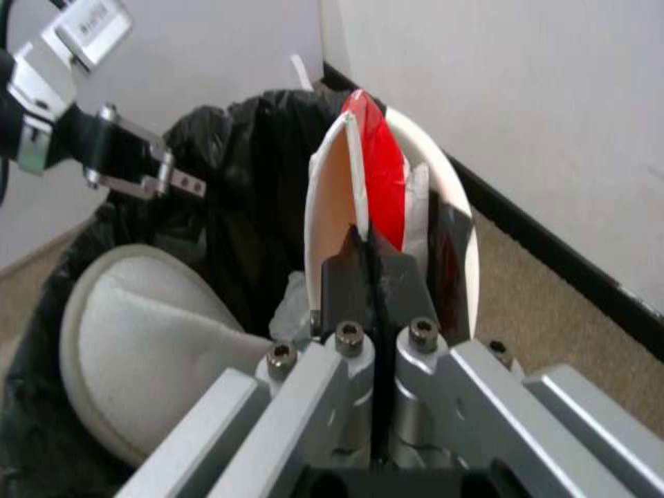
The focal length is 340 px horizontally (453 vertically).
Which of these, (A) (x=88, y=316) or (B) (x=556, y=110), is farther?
(B) (x=556, y=110)

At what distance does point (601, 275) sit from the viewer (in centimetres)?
56.0

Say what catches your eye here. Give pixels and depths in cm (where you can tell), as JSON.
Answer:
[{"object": "cup", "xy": [380, 167]}, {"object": "white slipper", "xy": [138, 326], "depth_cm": 21.0}]

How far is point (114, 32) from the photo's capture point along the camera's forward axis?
0.24m

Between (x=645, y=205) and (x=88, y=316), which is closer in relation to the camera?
(x=88, y=316)

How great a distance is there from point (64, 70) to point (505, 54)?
1.904 ft

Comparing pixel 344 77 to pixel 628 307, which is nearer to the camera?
pixel 628 307

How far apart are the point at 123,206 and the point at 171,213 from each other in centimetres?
3.6

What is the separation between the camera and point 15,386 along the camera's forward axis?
179mm

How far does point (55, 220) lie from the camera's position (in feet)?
2.35

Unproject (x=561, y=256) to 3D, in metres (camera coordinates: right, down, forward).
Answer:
(0.411, 0.010, 0.602)

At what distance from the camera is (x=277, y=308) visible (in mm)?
341

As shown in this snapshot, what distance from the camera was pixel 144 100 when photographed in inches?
28.49

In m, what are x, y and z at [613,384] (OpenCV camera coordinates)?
(0.433, 0.156, 0.518)

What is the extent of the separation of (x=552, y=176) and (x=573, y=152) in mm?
48

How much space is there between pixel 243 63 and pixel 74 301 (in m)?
0.72

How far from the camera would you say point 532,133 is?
22.16 inches

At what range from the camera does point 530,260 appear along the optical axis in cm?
64.0
